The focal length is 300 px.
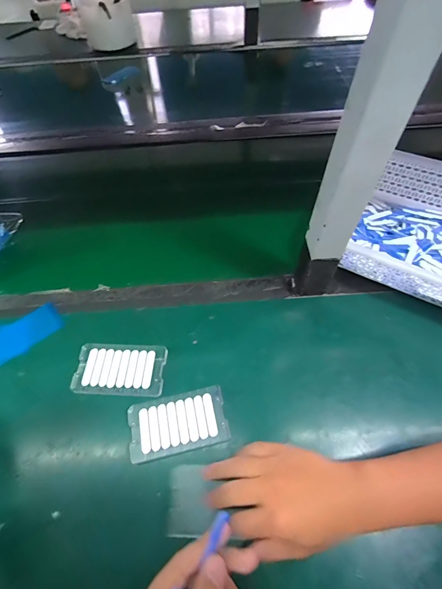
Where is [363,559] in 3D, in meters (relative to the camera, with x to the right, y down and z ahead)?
(0.152, 0.282, 0.321)

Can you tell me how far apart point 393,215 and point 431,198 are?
73mm

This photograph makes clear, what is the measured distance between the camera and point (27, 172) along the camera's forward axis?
86.0cm

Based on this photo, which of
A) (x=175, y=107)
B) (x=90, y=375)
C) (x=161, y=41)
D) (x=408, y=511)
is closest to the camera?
(x=408, y=511)

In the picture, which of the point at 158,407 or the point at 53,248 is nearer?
the point at 158,407

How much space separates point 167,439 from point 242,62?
47.76 inches

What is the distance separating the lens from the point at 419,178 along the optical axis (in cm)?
55.1

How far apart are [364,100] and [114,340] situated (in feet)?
1.350

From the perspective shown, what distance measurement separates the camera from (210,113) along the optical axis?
1586 millimetres

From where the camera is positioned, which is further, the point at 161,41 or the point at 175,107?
the point at 175,107

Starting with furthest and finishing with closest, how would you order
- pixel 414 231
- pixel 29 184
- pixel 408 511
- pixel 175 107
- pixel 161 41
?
pixel 175 107
pixel 161 41
pixel 29 184
pixel 414 231
pixel 408 511

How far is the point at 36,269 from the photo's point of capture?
601mm

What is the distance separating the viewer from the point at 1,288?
0.566 m

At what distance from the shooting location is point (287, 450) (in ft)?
1.043

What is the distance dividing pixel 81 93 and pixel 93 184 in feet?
3.773

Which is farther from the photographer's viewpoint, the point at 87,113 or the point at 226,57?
the point at 87,113

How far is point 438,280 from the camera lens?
39.6 centimetres

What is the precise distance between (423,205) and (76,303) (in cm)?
64.9

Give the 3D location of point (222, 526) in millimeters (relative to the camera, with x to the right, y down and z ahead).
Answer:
(1, 193, 251)

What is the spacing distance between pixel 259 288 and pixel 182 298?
4.93 inches

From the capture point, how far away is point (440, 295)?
435 mm

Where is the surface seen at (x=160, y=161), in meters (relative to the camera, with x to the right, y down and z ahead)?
(-0.182, -0.398, 0.904)

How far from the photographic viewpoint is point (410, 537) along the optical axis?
0.324 meters
